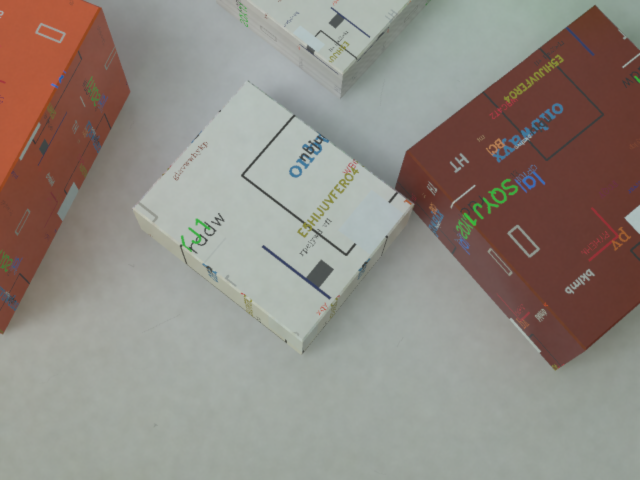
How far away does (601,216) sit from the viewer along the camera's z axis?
0.399 metres

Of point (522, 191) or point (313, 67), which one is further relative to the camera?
point (313, 67)

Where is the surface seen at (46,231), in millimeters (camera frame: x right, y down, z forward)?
(-113, -4, 425)

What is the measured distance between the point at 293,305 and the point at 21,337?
11.6 cm

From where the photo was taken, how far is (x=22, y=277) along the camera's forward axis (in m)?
0.419

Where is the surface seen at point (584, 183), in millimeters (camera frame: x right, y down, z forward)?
(104, -22, 403)

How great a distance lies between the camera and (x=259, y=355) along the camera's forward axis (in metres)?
0.426

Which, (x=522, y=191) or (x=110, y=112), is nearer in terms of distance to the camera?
(x=522, y=191)

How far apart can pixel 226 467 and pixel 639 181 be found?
19.9 cm

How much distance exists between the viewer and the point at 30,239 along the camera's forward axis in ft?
1.348

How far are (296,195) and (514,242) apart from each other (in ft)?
0.292

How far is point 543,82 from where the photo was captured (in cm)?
41.5

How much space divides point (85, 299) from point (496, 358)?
0.174 metres

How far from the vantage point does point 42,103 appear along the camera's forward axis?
37.3 cm

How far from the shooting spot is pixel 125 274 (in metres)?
0.434

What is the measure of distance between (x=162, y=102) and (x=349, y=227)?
0.109 m

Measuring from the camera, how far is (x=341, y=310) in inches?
17.04

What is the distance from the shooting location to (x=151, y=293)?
43.2 cm

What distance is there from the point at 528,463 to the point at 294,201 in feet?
0.468

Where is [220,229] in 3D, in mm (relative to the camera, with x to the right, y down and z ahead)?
(-40, -4, 410)
